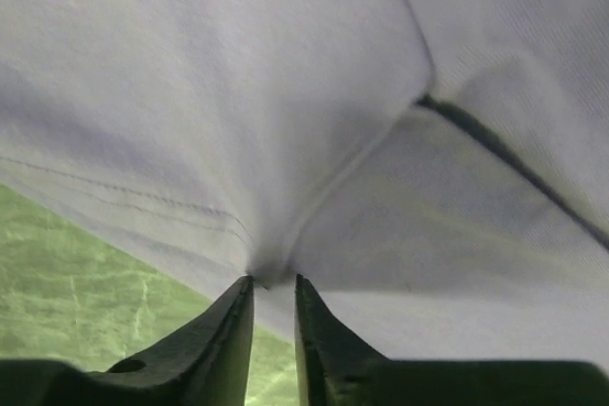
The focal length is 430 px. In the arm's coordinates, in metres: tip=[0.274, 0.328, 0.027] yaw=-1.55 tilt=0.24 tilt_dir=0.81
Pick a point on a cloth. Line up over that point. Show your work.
Cloth: pixel (231, 125)
Going straight down, the gripper lands at: (278, 271)
Error right in the image ≈ -0.011 m
Error up in the image ≈ 0.056 m
Image right, in the arm's axes = (cos(yaw), sin(yaw)) = (cos(-1.55), sin(-1.55)) = (0.021, -1.000)
Image up, in the arm's axes = (-sin(yaw), cos(yaw)) = (1.000, 0.021)
Move = error right × image right + error up × image up = -0.011 × (0.021, -1.000) + 0.056 × (1.000, 0.021) = (0.056, 0.012) m
New position = tip + move = (0.274, 0.328) + (0.056, 0.012) = (0.330, 0.340) m
Length of the move = √(0.056² + 0.012²) = 0.057 m
Already lined up (within 0.02 m)? 0.057 ≥ 0.02, so no
